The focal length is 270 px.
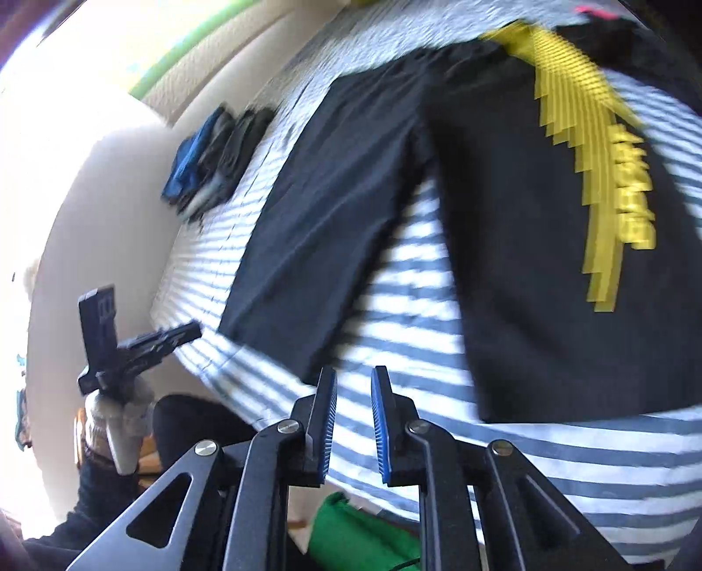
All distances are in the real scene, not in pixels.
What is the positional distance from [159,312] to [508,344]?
28.01 inches

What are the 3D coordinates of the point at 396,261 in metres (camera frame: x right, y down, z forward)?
(0.034, -0.033, 0.202)

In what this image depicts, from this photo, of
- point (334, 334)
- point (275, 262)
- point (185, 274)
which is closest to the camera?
point (334, 334)

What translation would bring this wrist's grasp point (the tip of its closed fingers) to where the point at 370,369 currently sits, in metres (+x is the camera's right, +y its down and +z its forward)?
(0.012, 0.009, 0.058)

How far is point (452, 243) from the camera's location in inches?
7.04

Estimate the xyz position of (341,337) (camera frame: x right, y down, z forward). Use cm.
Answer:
(-0.8, 2.5, 21.1)

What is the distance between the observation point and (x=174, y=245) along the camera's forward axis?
649 millimetres

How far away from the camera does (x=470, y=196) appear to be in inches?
7.05

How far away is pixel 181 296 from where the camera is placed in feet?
1.565

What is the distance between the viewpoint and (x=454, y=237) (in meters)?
0.179

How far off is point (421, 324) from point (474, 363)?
0.145 ft

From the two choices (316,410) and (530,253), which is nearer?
(316,410)

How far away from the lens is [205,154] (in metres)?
0.415

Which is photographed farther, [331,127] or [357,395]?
[331,127]

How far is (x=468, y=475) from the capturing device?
0.205ft

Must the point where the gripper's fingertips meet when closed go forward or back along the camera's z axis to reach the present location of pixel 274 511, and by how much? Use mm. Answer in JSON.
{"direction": "back", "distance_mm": 84}

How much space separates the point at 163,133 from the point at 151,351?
713mm

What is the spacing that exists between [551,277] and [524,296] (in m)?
0.023

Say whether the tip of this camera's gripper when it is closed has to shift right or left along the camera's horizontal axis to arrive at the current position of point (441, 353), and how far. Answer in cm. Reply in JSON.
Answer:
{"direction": "right", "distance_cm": 5.5}

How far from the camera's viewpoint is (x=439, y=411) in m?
0.150

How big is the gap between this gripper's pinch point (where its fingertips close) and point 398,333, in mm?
65

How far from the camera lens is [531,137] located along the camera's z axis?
0.156m

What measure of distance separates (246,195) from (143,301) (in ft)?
1.636

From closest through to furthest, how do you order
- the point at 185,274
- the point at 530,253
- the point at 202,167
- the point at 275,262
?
the point at 530,253, the point at 275,262, the point at 202,167, the point at 185,274

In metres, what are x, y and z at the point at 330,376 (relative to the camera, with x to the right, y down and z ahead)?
(-0.009, 0.029, 0.108)

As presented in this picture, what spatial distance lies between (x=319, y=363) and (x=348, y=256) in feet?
0.307

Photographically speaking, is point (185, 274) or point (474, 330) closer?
point (474, 330)
